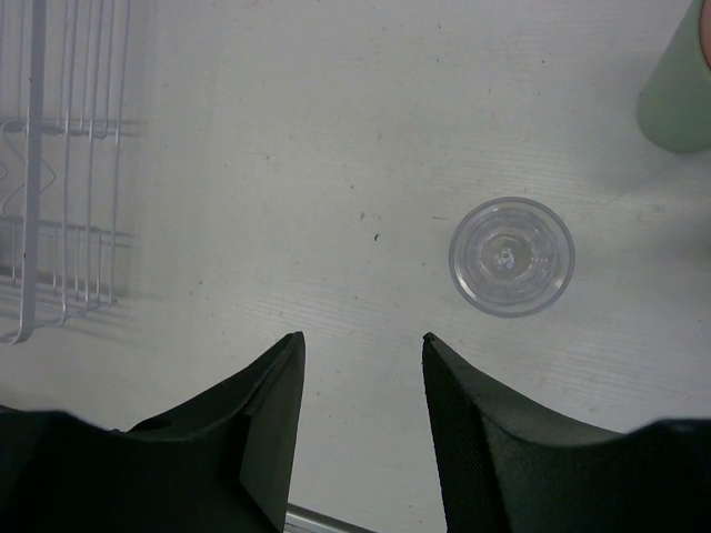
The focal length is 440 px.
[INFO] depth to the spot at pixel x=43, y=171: 45.7 cm
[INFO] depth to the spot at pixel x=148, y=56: 40.9 cm
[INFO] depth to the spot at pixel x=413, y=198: 34.3 cm
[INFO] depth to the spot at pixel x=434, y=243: 34.1 cm
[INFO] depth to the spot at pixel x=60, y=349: 46.7 cm
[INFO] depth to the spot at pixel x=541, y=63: 31.0 cm
